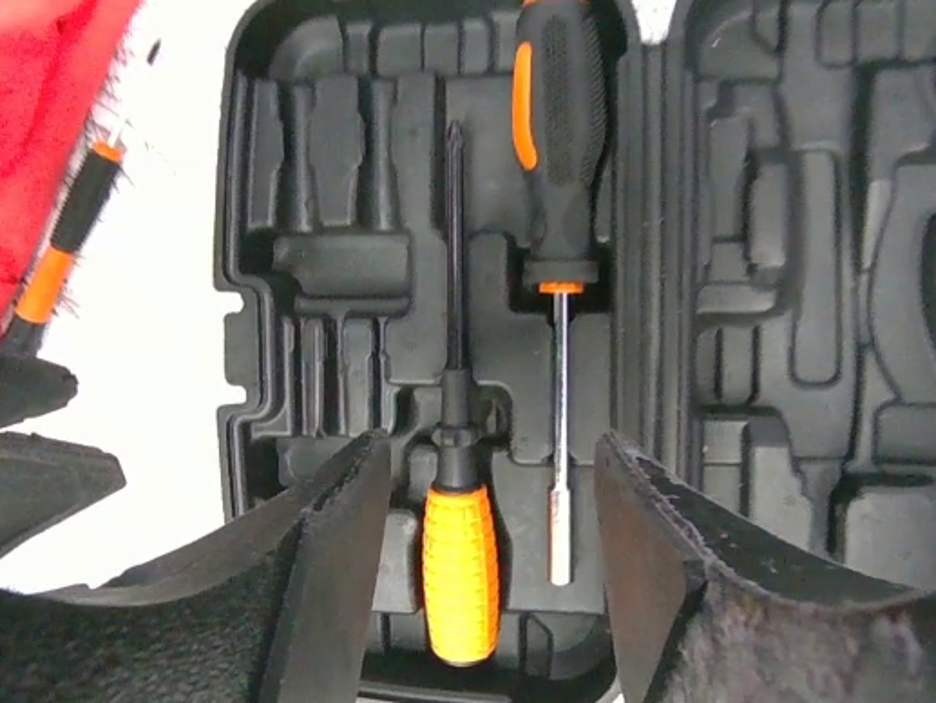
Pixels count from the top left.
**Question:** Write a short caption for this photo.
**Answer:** Hand tools in an open black case

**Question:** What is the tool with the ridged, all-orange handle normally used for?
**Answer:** Turning screws

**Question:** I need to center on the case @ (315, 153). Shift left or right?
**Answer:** left

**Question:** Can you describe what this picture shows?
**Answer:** A gripper's dark jaws reach over an open black molded tool case holding two tools with orange and black handles, with another tool and something red and fuzzy on the white surface to the left.

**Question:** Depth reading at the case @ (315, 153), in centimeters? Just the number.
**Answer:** 24.7

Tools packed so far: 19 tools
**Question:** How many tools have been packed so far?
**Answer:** 19 tools

